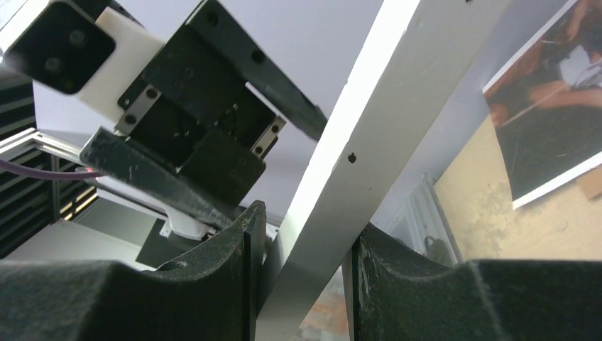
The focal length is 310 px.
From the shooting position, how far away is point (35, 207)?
298.1 centimetres

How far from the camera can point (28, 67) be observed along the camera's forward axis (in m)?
0.15

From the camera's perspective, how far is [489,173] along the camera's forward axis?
509mm

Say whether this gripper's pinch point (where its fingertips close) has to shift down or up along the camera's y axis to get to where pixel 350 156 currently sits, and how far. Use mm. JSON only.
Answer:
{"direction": "up", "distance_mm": 20}

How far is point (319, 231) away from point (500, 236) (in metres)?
0.45

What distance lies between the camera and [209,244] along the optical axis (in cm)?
9.0

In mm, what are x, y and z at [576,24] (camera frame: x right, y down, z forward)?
(389, -218, 440)

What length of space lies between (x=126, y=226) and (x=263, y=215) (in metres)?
3.87

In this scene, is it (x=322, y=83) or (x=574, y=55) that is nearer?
(x=574, y=55)

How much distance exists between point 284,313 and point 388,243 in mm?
48

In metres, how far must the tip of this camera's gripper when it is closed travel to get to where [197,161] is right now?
0.09

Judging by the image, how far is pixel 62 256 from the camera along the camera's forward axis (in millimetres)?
3015

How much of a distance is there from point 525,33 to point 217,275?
68.0 cm

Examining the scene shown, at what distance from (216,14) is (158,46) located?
0.134ft

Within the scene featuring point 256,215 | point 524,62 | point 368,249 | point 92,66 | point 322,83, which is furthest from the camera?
point 322,83

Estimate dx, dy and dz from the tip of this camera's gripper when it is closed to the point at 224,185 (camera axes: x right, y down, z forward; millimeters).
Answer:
(-55, -9, 64)

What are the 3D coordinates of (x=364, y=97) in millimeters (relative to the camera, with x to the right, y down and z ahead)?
(14, -19, 73)

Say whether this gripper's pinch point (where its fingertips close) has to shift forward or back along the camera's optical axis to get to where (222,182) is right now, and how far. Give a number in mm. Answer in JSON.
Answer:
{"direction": "forward", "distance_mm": 63}

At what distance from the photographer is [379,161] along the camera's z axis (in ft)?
0.26

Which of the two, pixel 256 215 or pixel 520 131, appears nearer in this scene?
pixel 256 215

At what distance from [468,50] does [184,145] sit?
17.4cm

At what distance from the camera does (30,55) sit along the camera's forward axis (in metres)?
0.15

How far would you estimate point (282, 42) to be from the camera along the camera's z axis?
0.60 metres

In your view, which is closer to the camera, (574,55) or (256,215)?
(256,215)

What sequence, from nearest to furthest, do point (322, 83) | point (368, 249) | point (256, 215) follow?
point (368, 249) < point (256, 215) < point (322, 83)

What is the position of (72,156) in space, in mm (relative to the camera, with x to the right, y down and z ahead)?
(-614, -51, 797)

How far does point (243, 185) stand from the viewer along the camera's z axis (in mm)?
220
